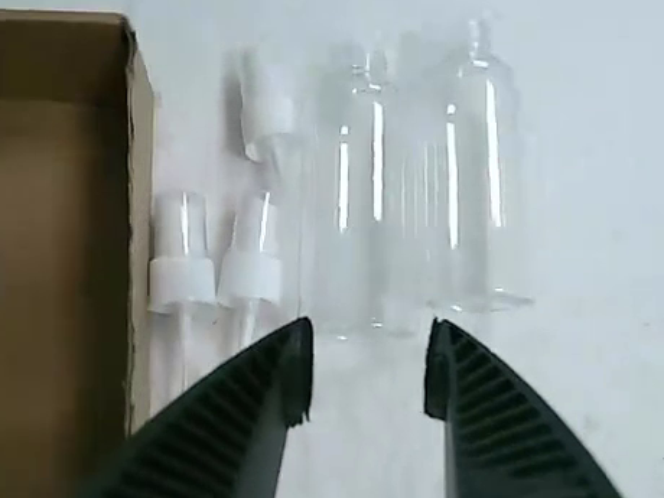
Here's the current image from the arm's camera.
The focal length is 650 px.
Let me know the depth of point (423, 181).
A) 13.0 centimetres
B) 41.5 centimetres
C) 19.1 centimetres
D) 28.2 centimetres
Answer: D)
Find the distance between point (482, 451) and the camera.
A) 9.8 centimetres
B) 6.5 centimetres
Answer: A)
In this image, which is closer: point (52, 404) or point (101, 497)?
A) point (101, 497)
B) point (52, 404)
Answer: A)
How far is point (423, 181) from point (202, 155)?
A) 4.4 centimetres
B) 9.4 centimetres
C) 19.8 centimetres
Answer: B)
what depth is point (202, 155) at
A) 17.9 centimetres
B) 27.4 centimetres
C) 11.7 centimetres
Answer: B)
